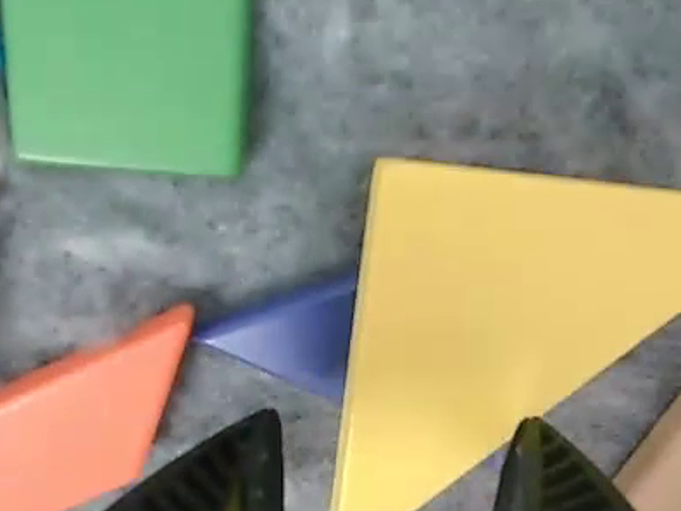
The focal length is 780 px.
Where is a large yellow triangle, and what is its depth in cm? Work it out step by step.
Location: (511, 302)
Edges: (398, 159), (572, 392)
Size in pixels = sqrt((572 - 398)^2 + (392 - 159)^2) = 291 px
True size ≈ 5.1 cm
Depth = focal length * true size / size in pixels = 780 * 5.1 / 291 = 13.7 cm
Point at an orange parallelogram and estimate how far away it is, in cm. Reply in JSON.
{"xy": [49, 434], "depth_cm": 14.1}
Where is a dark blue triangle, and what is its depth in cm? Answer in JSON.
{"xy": [288, 335], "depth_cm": 13.7}
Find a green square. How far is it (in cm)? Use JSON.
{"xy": [126, 42], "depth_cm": 11.6}
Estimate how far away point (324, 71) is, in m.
0.125
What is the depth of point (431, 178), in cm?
12.2
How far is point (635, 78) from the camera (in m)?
0.125
